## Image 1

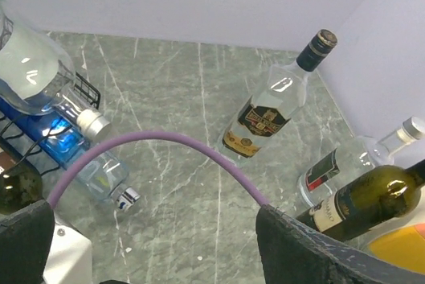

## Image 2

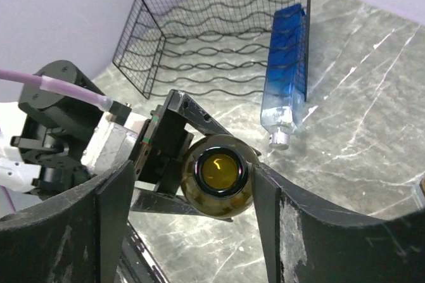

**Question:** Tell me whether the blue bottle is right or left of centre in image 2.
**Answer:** right

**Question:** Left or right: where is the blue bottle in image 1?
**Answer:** left

